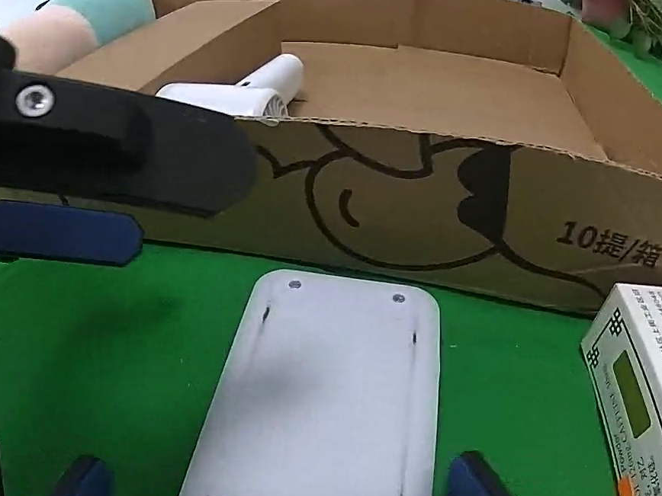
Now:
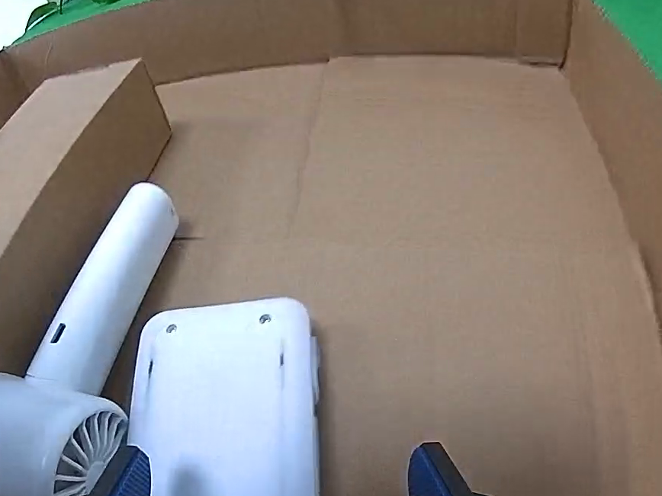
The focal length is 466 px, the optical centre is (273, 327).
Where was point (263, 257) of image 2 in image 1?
[355, 115]
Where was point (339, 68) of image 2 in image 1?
[405, 51]
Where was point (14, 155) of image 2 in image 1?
[189, 20]
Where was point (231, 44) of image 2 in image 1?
[332, 20]
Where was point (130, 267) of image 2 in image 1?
[274, 86]
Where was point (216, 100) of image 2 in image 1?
[314, 53]
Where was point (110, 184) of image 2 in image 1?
[251, 60]
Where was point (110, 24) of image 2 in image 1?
out of view
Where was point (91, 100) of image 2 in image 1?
[240, 13]
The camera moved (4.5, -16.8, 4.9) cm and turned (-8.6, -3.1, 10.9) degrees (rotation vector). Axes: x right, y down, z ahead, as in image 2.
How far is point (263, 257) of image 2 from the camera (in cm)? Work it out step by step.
In image 1: (355, 115)
Lens distortion: too large to triangulate
Depth by eye ≈ 22.2 cm
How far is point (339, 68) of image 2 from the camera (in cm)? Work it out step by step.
In image 1: (405, 51)
Lens distortion: too large to triangulate
Depth by eye ≈ 29.2 cm
